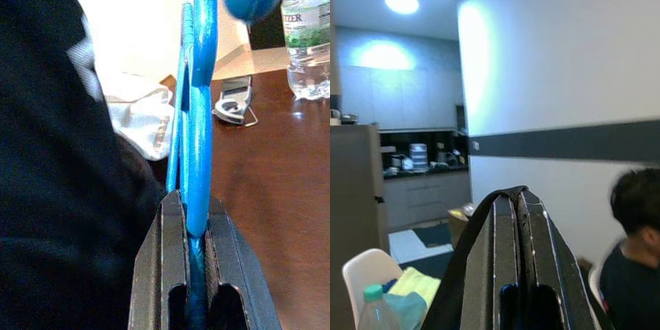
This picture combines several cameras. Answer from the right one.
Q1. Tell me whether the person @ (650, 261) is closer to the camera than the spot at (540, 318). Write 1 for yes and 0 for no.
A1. 0

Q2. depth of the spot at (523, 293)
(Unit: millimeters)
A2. About 67 mm

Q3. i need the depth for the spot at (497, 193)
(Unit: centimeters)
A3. About 11.1 cm

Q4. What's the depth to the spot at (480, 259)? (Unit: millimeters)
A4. About 72 mm

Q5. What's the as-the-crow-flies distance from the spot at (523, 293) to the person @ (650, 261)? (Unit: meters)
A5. About 0.783 m

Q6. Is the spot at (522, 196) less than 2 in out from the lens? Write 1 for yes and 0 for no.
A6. 0

